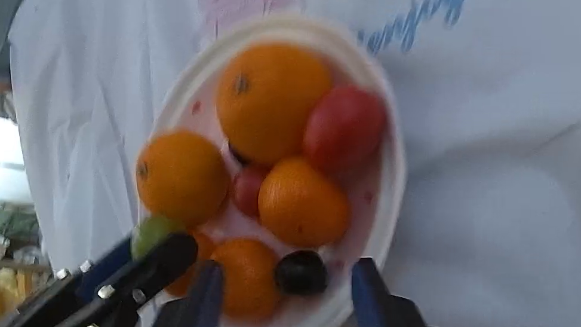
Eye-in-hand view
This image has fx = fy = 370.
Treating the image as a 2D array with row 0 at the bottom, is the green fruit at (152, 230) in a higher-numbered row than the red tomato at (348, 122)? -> No
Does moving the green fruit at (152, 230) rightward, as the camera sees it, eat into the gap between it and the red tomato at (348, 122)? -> Yes
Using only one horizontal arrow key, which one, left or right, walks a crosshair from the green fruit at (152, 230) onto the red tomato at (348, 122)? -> Right
